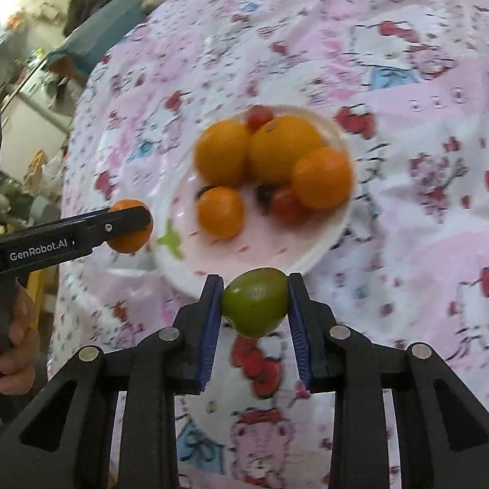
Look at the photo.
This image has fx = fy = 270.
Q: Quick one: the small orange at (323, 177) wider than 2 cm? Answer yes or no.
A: Yes
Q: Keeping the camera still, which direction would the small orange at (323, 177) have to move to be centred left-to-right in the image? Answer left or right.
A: Left
